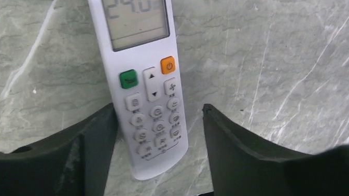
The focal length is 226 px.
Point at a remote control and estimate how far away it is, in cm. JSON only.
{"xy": [143, 67], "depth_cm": 12.7}
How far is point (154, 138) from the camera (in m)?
0.145
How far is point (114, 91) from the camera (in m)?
0.124
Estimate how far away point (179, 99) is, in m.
0.146
